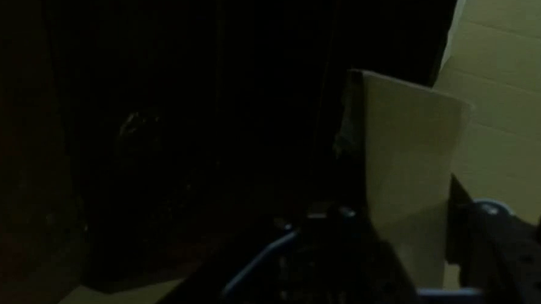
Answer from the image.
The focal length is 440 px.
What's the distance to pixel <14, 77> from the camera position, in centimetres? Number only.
31.2
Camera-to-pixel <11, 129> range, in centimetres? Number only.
32.5
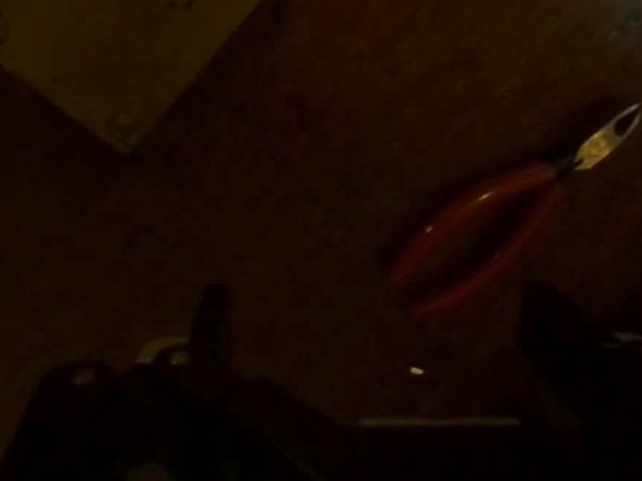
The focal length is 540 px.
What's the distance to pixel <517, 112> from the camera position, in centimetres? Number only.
22.3
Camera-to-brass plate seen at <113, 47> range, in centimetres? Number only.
15.1
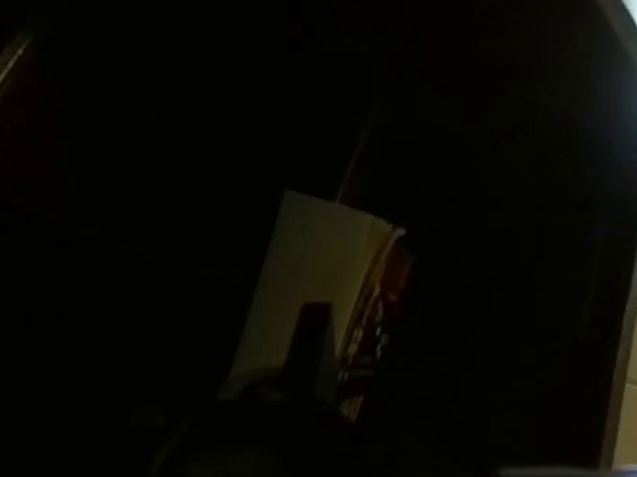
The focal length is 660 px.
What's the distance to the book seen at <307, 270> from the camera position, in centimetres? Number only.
19.1
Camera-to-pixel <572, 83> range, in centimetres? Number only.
25.4
